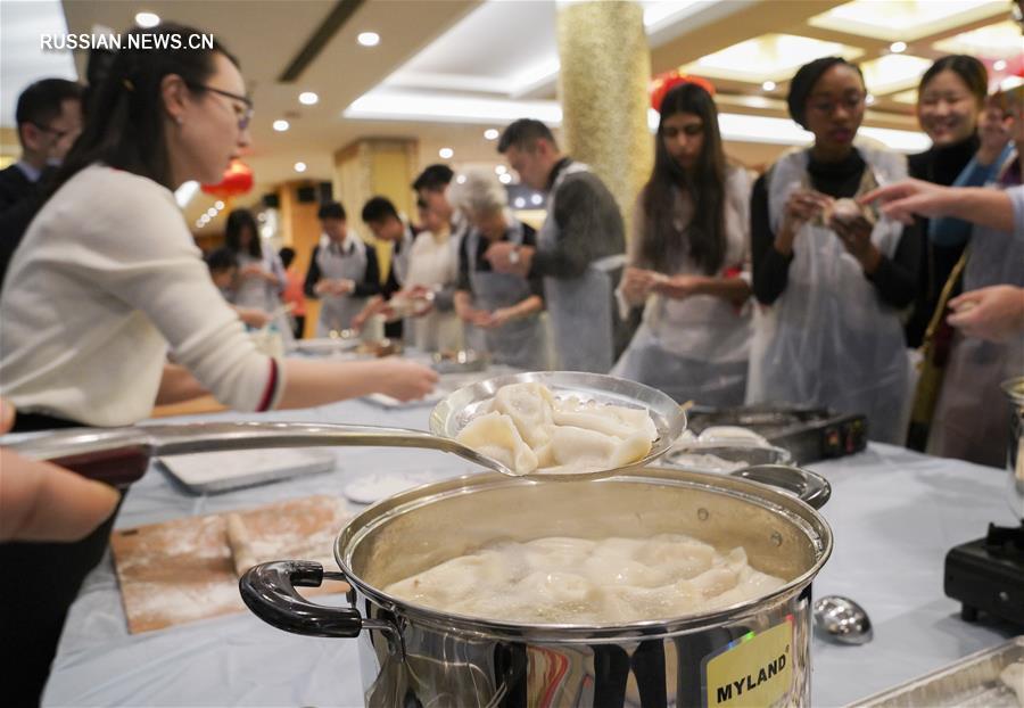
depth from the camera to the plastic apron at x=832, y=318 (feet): 6.7
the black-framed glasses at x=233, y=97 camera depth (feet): 4.8
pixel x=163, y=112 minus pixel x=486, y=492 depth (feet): 1.8
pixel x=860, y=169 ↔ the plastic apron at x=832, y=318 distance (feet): 1.1
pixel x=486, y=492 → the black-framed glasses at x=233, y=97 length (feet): 2.9
